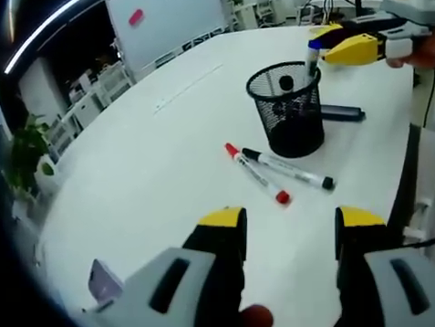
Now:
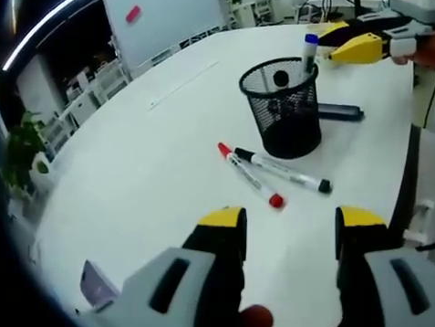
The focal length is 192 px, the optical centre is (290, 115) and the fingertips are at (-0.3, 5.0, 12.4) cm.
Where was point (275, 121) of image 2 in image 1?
[280, 122]
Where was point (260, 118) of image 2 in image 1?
[266, 119]
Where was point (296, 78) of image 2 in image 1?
[300, 82]
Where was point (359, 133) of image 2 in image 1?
[360, 133]
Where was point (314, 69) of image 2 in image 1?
[316, 73]
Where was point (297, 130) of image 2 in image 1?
[301, 130]
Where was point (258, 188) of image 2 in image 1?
[265, 185]
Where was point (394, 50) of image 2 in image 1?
[389, 51]
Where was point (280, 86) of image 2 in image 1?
[285, 90]
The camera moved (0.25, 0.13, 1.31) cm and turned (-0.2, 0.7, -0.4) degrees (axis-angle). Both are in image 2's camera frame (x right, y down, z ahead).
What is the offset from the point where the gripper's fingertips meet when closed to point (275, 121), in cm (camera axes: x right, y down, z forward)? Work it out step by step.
In image 1: (280, 122)
Lens distortion: small
With the camera's turn undone = (280, 122) rotated by (0.2, -0.7, 0.4) degrees = (278, 121)
Disparity in x = 278 - 275 = 3 px, too small to triangulate
Depth by eye ≈ 20.3 cm
Right of the camera = (x - centre x) · depth / focal length = (275 - 290) · 20.3 / 192 = -1.6 cm
Down from the camera = (y - centre y) · depth / focal length = (121 - 115) · 20.3 / 192 = 0.6 cm
From the fingertips = (right, down, depth) - fingertips = (-1.6, 0.6, 20.3) - (-0.3, 5.0, 12.4) = (-1.3, -4.4, 7.9) cm
Between the fingers? no
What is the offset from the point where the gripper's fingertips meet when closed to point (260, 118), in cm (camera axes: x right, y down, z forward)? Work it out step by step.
In image 1: (266, 119)
Lens distortion: small
With the camera's turn undone = (266, 119) rotated by (0.2, -0.7, 0.4) degrees = (264, 118)
Disparity in x = 264 - 260 = 4 px, too small to triangulate
Depth by eye ≈ 20.9 cm
Right of the camera = (x - centre x) · depth / focal length = (260 - 290) · 20.9 / 192 = -3.3 cm
Down from the camera = (y - centre y) · depth / focal length = (118 - 115) · 20.9 / 192 = 0.3 cm
From the fingertips = (right, down, depth) - fingertips = (-3.3, 0.3, 20.9) - (-0.3, 5.0, 12.4) = (-3.0, -4.7, 8.5) cm
Between the fingers? no
